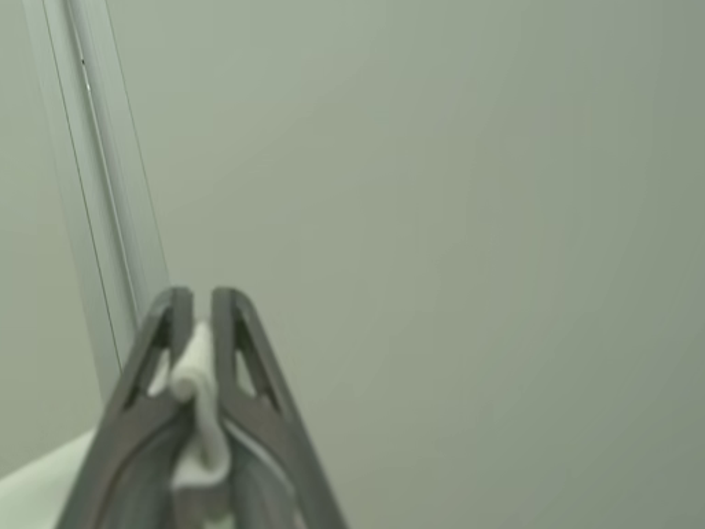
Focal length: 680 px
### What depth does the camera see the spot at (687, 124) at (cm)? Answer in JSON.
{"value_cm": 48.4}

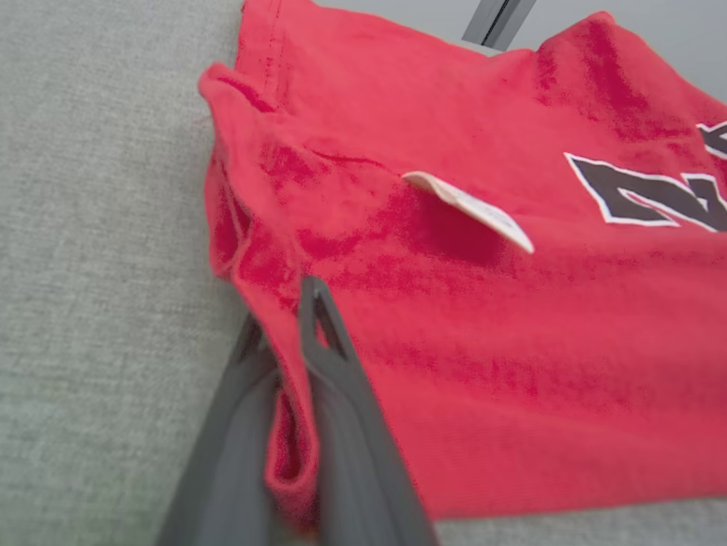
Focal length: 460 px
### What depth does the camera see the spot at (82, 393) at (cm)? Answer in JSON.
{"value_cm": 8.2}

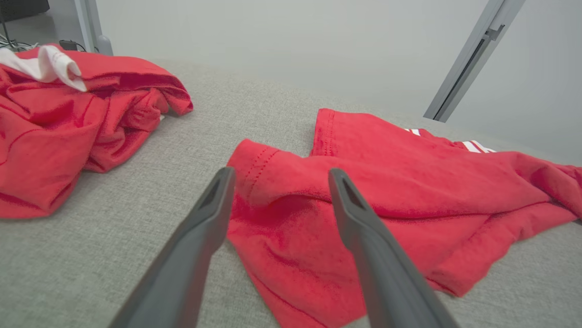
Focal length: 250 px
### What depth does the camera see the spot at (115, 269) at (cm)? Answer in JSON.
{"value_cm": 13.7}

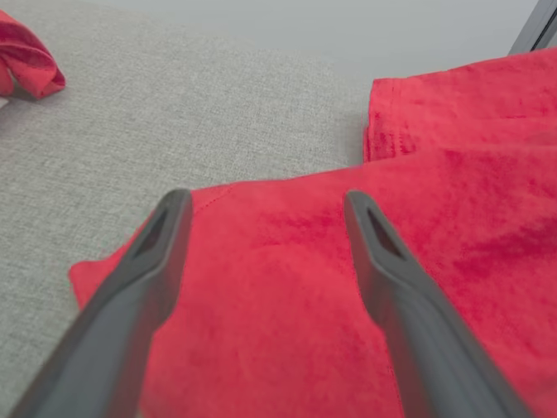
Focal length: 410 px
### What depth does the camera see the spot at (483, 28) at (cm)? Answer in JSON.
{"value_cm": 58.3}

